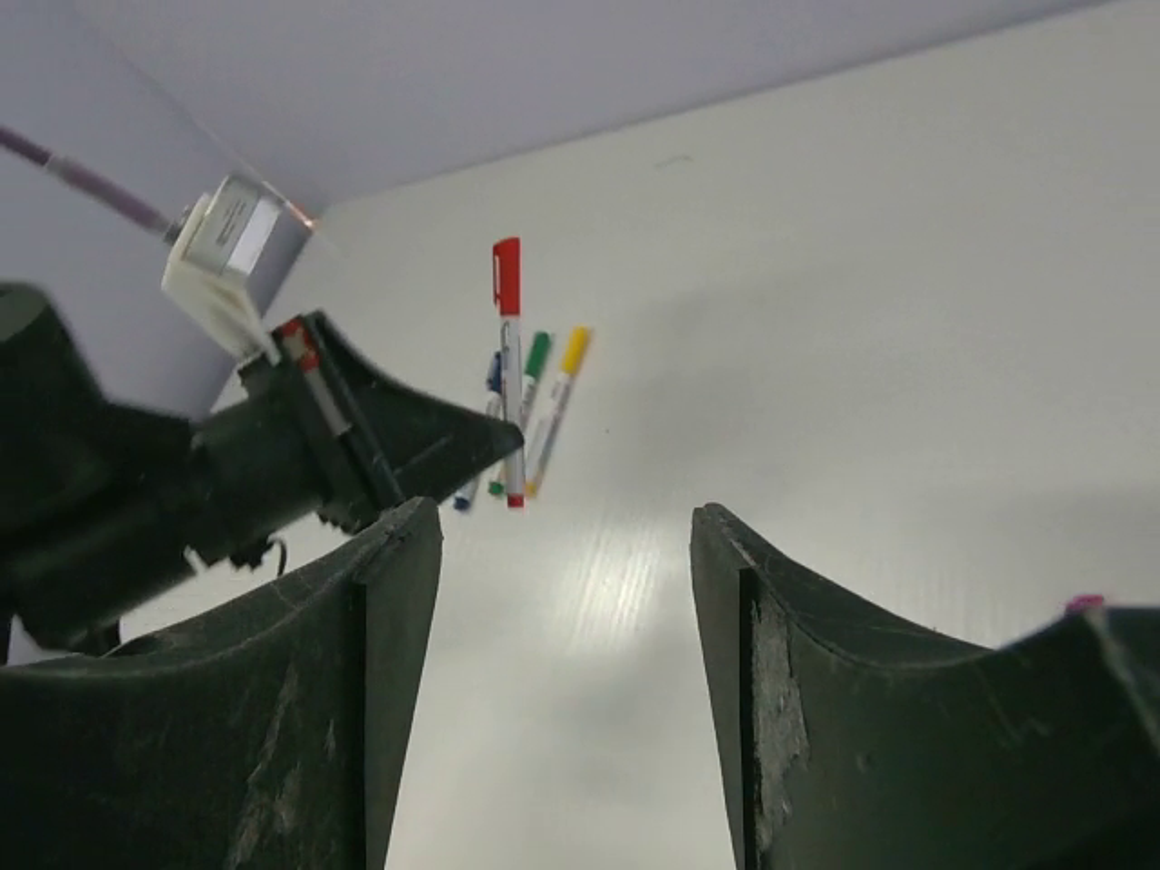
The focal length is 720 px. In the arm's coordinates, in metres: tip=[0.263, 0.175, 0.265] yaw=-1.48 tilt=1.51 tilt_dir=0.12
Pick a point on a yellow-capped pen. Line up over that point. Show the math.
Yellow-capped pen: at (546, 430)
Spot straight below the gripper: (842, 746)
Offset right in the picture ≈ -0.166 m
Offset up in the picture ≈ 0.230 m
Picture right, in the arm's axes = (cos(yaw), sin(yaw)) = (cos(-1.48), sin(-1.48)) = (0.091, -0.996)
Picture up, in the arm's axes = (-sin(yaw), cos(yaw)) = (0.996, 0.091)
Move = offset right · picture right + offset up · picture up = -0.166 · (0.091, -0.996) + 0.230 · (0.996, 0.091) = (0.214, 0.186) m
New position = tip + move = (0.263, 0.175) + (0.214, 0.186) = (0.477, 0.361) m
Length of the move = √(0.214² + 0.186²) = 0.284 m
Lined up already (within 0.02 m)? 0.284 ≥ 0.02, so no
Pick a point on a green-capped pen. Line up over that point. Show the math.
Green-capped pen: at (541, 345)
Spot straight below the gripper: (842, 746)
Offset right in the picture ≈ -0.173 m
Offset up in the picture ≈ 0.314 m
Picture right, in the arm's axes = (cos(yaw), sin(yaw)) = (cos(-1.48), sin(-1.48)) = (0.091, -0.996)
Picture up, in the arm's axes = (-sin(yaw), cos(yaw)) = (0.996, 0.091)
Move = offset right · picture right + offset up · picture up = -0.173 · (0.091, -0.996) + 0.314 · (0.996, 0.091) = (0.297, 0.201) m
New position = tip + move = (0.263, 0.175) + (0.297, 0.201) = (0.560, 0.376) m
Length of the move = √(0.297² + 0.201²) = 0.359 m
Lined up already (within 0.02 m)? 0.359 ≥ 0.02, so no
